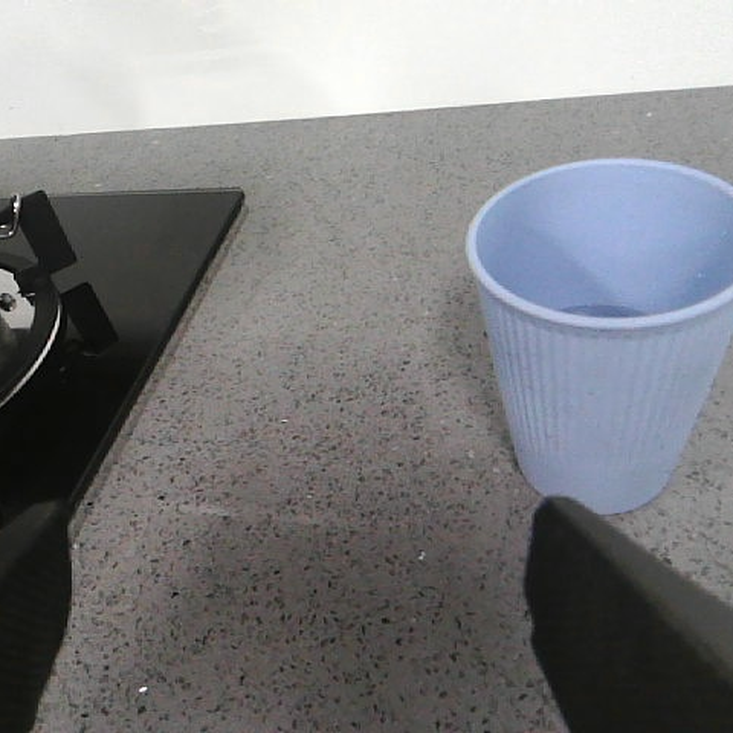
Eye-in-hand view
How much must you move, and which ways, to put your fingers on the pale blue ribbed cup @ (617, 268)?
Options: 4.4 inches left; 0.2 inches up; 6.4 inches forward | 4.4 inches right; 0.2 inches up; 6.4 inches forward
4.4 inches right; 0.2 inches up; 6.4 inches forward
